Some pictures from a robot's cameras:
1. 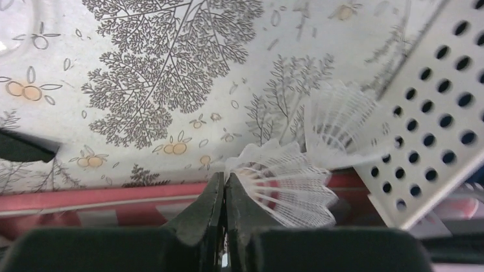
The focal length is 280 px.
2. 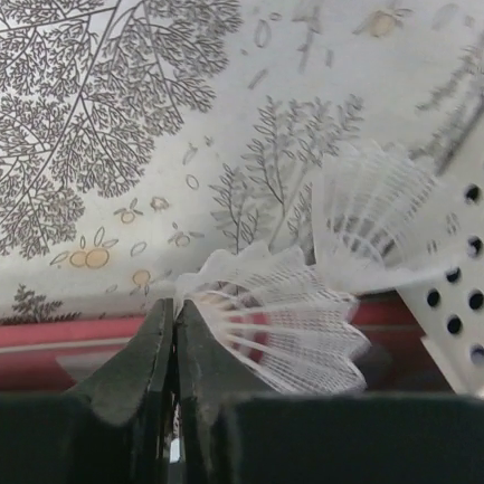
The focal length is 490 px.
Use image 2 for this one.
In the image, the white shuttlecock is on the right.
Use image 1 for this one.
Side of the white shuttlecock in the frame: right.
